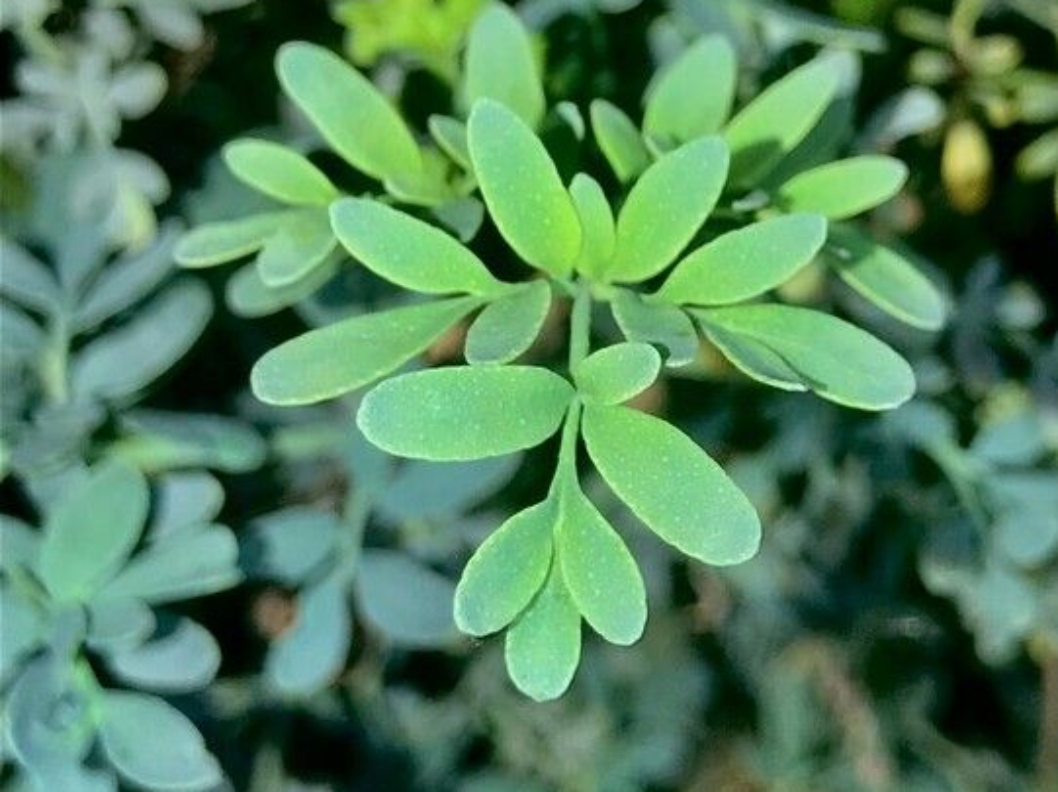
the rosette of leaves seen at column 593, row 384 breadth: 5.0 cm
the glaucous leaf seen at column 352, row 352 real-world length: 1.7 cm
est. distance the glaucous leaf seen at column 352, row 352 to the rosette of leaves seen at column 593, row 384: 1.7 cm
